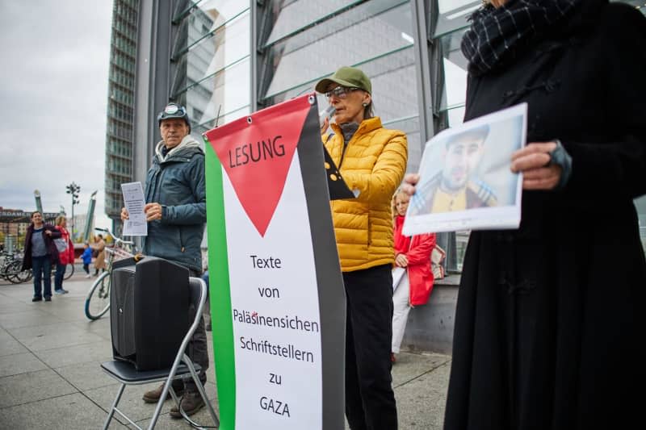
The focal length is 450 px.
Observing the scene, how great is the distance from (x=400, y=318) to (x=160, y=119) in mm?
2836

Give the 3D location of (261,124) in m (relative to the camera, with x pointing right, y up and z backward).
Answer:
(-0.25, 0.37, -1.83)

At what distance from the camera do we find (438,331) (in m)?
4.61

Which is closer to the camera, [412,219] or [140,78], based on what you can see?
[412,219]

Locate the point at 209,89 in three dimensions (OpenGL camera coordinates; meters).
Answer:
(-2.24, 2.47, -8.93)

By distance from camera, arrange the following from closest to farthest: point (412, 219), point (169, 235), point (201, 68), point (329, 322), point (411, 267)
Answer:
1. point (412, 219)
2. point (329, 322)
3. point (169, 235)
4. point (411, 267)
5. point (201, 68)

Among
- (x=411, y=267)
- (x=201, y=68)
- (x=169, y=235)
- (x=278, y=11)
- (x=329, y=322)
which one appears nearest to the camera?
(x=329, y=322)

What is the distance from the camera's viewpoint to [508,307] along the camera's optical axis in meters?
1.18

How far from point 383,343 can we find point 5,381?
12.2ft

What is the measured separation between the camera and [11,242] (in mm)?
23891

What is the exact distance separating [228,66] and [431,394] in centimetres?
709

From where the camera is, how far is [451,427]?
4.10 feet

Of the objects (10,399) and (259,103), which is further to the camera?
(259,103)

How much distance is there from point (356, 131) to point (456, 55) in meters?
3.39

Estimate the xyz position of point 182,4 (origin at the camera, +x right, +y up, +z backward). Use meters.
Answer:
(-3.00, 4.52, -9.70)

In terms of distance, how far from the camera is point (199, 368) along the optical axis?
8.67 ft

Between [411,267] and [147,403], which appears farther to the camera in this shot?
[411,267]

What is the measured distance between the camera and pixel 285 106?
5.61 ft

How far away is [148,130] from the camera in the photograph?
9.55m

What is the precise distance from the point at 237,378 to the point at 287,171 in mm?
923

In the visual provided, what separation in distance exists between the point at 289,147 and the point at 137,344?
152 centimetres

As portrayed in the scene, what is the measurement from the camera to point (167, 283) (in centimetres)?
261

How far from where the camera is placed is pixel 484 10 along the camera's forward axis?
1.36m
